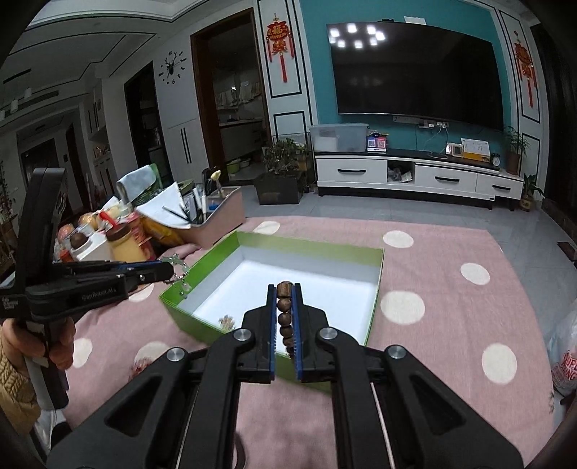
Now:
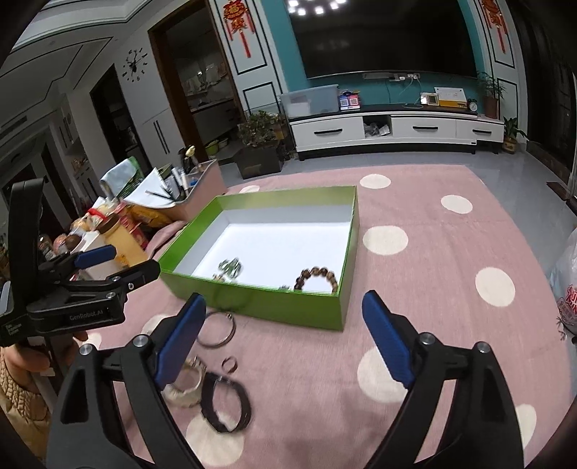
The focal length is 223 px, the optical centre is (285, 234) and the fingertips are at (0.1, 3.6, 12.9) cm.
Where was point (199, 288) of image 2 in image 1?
[200, 331]
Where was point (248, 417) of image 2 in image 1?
[242, 466]
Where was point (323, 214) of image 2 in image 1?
[345, 270]
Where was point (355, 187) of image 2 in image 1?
[383, 250]
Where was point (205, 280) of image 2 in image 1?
[206, 324]
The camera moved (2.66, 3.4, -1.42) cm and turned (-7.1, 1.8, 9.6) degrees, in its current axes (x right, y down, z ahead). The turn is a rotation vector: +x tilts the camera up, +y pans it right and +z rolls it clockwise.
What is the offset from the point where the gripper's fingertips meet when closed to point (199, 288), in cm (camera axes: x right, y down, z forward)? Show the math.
Same point in image 1: (200, 331)
Lens distortion: too large to triangulate
Depth by eye ≈ 26.6 cm
Right of the camera ≈ -11.1 cm
Down from the camera ≈ 7.0 cm
Offset = (right, down, depth) - fingertips = (-11.1, 7.0, 26.6) - (0.1, 3.6, 12.9) = (-11.2, 3.4, 13.7) cm
If I closed now, would that point be between the fingertips? no
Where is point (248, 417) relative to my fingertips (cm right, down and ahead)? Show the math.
Same point in image 1: (242, 466)
Lens distortion: too large to triangulate
Depth by eye ≈ 16.1 cm
Right of the camera ≈ -3.6 cm
Down from the camera ≈ 18.0 cm
Offset = (right, down, depth) - fingertips = (-3.6, 18.0, 16.1) - (0.1, 3.6, 12.9) = (-3.7, 14.4, 3.2) cm
If I closed now, would that point be between the fingertips? no
